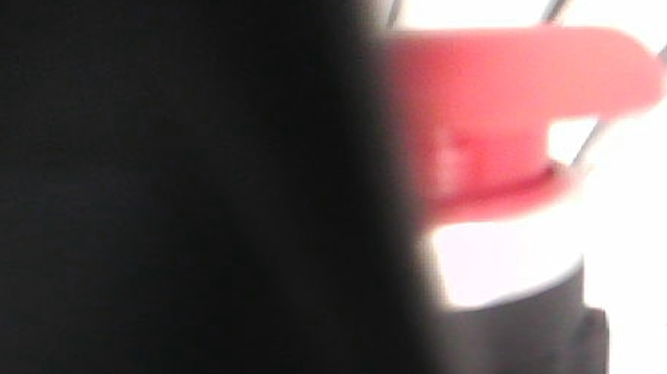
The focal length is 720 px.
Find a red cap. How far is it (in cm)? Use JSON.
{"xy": [482, 93], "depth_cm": 6.3}
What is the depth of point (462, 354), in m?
0.06
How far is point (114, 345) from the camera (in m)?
0.06
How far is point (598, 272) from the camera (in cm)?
56.7
